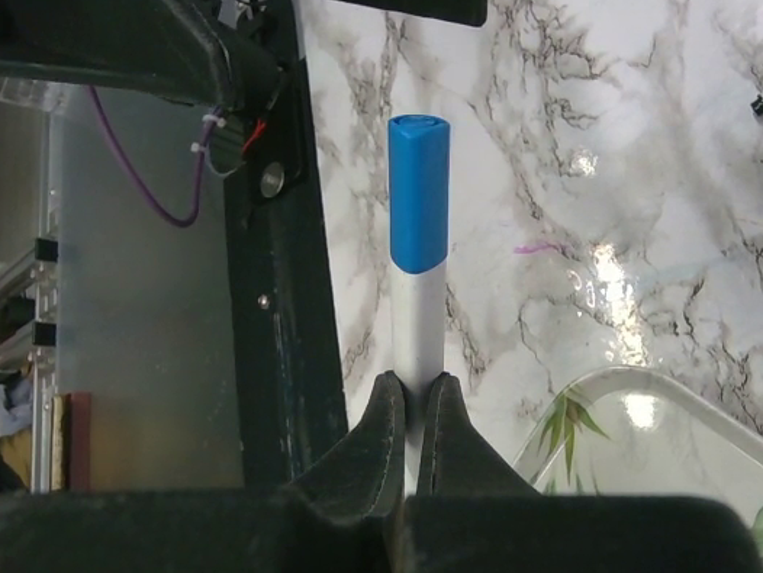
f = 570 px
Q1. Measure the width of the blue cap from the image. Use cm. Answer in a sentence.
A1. I'd estimate 1.1 centimetres.

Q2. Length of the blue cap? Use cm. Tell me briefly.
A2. Maybe 3.1 centimetres.

